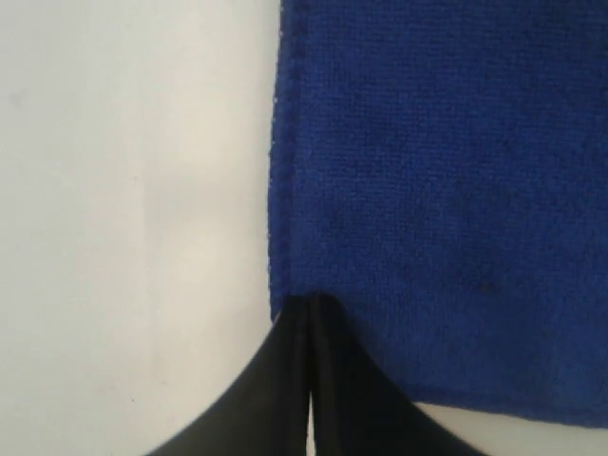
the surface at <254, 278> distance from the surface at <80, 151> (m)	0.050
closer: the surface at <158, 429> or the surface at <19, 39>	surface at <19, 39>
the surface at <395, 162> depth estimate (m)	0.101
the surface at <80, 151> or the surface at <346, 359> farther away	surface at <80, 151>
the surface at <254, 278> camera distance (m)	0.114
